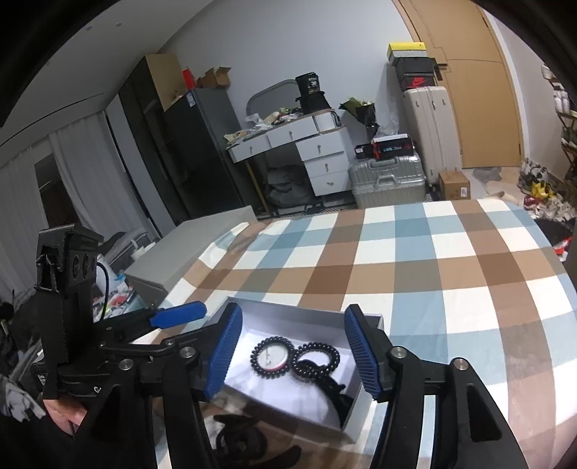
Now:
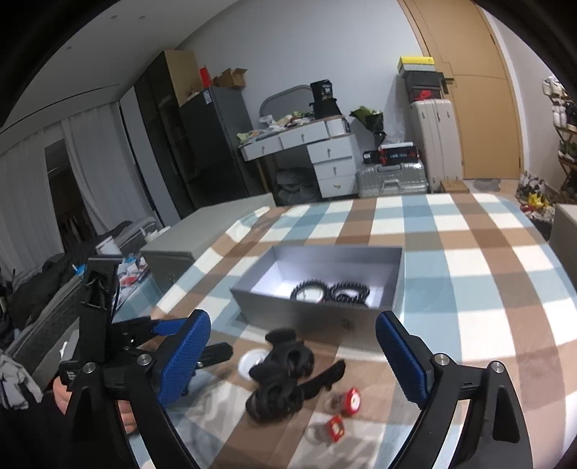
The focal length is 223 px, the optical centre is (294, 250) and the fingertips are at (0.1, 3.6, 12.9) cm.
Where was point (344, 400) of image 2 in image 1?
out of view
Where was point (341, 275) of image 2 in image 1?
[309, 333]
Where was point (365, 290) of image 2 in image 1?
[335, 356]
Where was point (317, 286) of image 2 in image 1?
[281, 344]
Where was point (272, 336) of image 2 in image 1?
[222, 418]
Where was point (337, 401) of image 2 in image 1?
out of view
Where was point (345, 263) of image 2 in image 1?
[314, 324]
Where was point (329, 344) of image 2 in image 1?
[284, 429]
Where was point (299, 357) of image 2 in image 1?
[248, 441]
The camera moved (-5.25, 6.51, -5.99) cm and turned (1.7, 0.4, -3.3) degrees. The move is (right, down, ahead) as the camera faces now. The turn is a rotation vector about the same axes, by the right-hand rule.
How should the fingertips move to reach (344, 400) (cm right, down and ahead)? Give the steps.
Same point in image 1: out of view, so can't triangulate
Depth by eye ≈ 14.3 cm
Right of the camera ≈ 3.9 cm
Down from the camera ≈ 11.8 cm
Offset = (right, down, depth) - fingertips = (3.9, 11.8, 14.3) - (0.1, 3.6, 12.9) = (3.8, 8.2, 1.4) cm
Would closing now pinch that exact spot? no
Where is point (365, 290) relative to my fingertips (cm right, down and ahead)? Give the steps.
Same point in image 1: (335, 356)
Lens distortion: too large to triangulate
Depth by eye ≈ 25.7 cm
Right of the camera ≈ 8.6 cm
Down from the camera ≈ 4.8 cm
Offset = (right, down, depth) - fingertips = (8.6, 4.8, 25.7) - (0.1, 3.6, 12.9) = (8.5, 1.2, 12.8) cm
Would closing now pinch that exact spot? no
